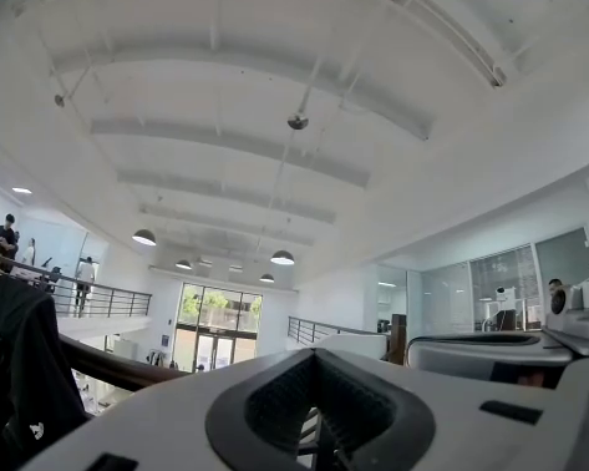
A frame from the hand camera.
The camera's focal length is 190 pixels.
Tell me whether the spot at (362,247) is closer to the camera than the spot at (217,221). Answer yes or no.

yes

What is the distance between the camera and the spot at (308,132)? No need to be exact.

2.7 meters

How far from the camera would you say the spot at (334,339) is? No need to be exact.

1.9 meters

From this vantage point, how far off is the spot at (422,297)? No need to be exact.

3.7 meters

